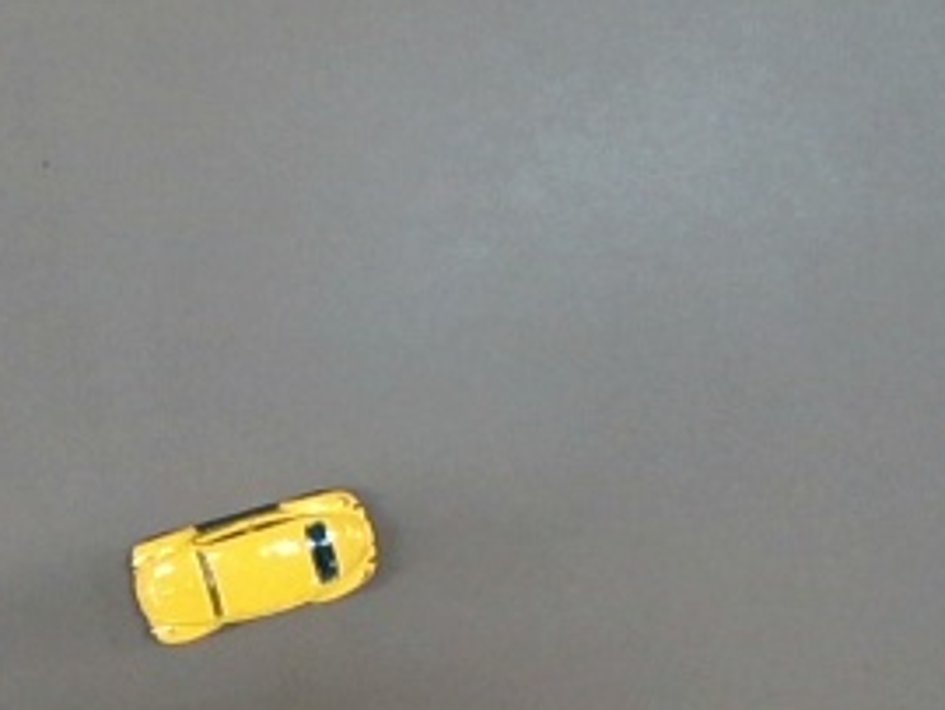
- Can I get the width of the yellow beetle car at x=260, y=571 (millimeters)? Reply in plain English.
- To fit around the yellow beetle car at x=260, y=571, the fingers should spread 45 millimeters.
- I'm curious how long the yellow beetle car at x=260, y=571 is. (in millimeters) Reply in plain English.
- At full length, the yellow beetle car at x=260, y=571 measures close to 102 millimeters.
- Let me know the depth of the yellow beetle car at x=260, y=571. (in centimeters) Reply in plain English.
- Relative to the camera, the yellow beetle car at x=260, y=571 sits at a depth of 55.9 centimeters.
